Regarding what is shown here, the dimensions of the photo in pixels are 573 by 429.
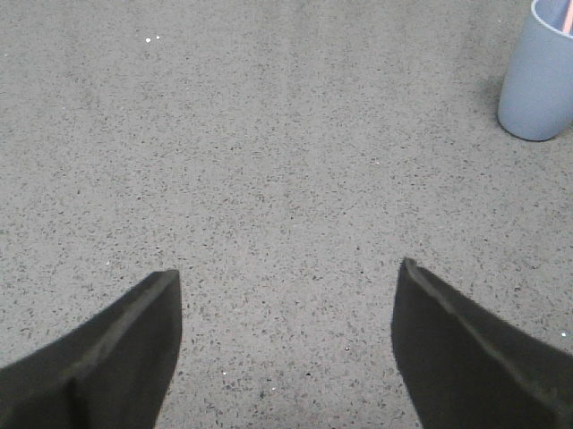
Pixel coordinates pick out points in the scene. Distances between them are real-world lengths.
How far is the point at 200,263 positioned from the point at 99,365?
0.239m

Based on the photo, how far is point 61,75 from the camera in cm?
45.0

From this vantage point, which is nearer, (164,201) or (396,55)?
(164,201)

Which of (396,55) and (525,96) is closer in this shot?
(525,96)

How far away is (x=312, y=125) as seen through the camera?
0.406 m

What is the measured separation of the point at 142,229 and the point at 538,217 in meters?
0.300

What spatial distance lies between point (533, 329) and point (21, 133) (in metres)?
0.431

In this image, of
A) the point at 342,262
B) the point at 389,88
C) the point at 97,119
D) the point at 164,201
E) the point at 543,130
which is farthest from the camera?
the point at 389,88

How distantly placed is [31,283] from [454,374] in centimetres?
29.6

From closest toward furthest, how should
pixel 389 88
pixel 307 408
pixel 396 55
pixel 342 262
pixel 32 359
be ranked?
pixel 32 359 → pixel 307 408 → pixel 342 262 → pixel 389 88 → pixel 396 55

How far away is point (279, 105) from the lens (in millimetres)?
423

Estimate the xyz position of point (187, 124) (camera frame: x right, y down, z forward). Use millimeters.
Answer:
(-92, -64, 404)

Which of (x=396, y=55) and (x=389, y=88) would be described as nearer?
(x=389, y=88)

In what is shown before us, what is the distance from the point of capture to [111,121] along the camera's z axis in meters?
0.406

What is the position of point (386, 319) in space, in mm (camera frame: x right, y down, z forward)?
(64, 81, 284)

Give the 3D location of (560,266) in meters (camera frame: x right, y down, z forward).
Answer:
(0.191, 0.051, 0.311)

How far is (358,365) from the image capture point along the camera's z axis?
0.867ft

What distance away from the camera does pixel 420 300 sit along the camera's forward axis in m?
0.099

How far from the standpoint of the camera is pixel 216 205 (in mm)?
343

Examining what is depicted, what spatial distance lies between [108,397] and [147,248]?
9.90 inches

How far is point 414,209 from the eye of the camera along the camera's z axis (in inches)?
13.49

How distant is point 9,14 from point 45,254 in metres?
0.373

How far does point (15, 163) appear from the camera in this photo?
370 mm
